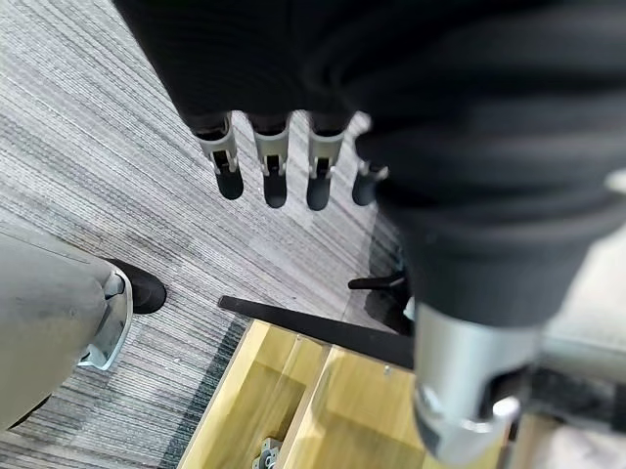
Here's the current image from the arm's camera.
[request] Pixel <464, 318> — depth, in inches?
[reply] 2.5
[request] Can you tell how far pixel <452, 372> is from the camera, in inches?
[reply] 2.8
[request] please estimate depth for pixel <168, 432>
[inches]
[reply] 18.9
